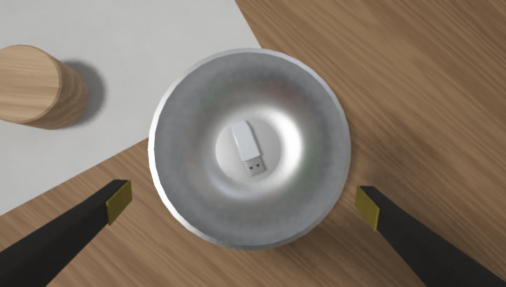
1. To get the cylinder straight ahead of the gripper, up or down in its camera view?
up
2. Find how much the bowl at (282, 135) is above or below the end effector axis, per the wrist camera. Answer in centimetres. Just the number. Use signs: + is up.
0.6
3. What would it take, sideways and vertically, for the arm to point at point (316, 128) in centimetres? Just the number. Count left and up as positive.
(-5.1, 1.3)
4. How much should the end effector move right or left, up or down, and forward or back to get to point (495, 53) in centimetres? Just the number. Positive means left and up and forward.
(-21.1, 6.7, 13.0)
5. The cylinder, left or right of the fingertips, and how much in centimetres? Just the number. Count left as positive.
12.8
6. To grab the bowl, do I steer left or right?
right
